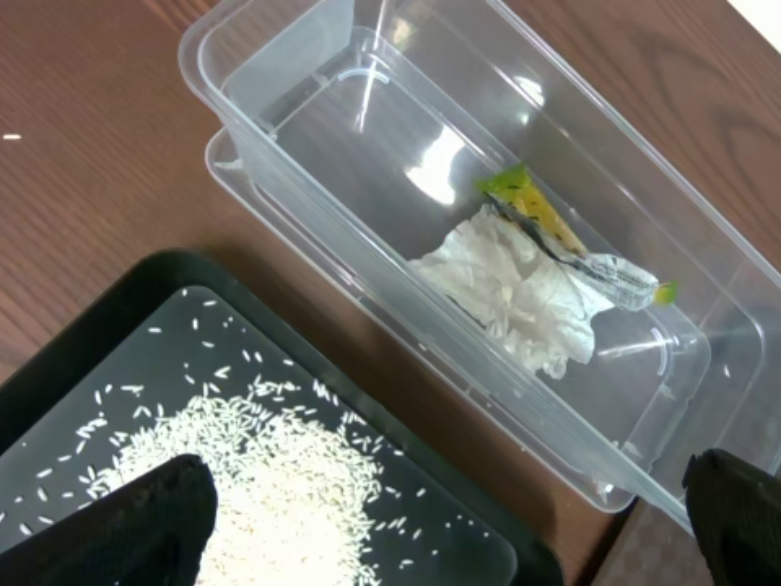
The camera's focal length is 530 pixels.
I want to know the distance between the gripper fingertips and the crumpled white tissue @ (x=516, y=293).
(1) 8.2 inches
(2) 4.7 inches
(1)
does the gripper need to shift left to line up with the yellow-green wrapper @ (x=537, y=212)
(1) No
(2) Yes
(1)
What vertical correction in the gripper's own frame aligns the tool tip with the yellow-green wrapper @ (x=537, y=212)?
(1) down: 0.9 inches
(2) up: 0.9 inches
(1)
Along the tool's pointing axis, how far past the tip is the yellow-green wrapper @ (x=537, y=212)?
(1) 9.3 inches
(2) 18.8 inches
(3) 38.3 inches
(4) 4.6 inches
(1)
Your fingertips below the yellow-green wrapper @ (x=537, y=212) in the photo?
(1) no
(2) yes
(2)
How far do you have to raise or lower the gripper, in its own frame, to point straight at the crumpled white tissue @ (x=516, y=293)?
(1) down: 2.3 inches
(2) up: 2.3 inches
(1)
